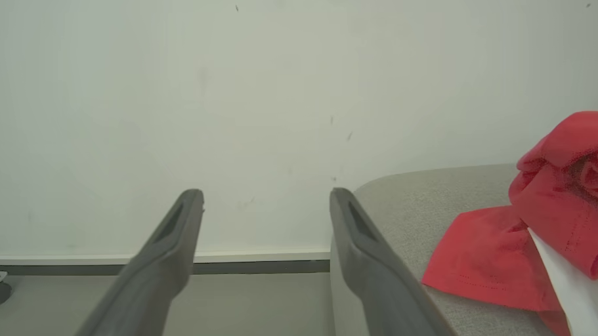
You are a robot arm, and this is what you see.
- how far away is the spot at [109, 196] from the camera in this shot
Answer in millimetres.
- The spot at [109, 196] sits about 693 mm away.
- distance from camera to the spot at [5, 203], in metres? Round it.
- About 0.71 m.
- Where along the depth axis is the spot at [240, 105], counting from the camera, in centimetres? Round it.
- About 59 cm.
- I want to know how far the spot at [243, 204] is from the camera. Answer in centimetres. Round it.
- 69 cm, roughly.
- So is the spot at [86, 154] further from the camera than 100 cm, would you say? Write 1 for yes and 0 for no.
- 0
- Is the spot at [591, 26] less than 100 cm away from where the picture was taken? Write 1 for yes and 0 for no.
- 1
